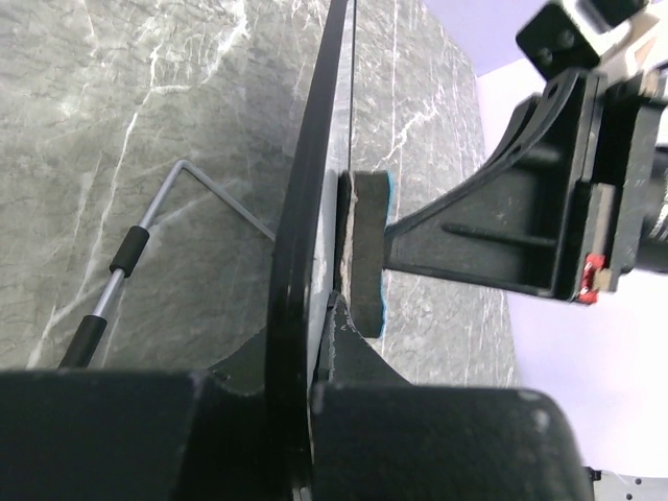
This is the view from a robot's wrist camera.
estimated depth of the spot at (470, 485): 29 mm
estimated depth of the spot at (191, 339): 245 mm
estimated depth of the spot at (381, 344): 409 mm
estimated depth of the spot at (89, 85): 220 mm
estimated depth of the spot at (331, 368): 81 mm
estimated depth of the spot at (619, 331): 707 mm
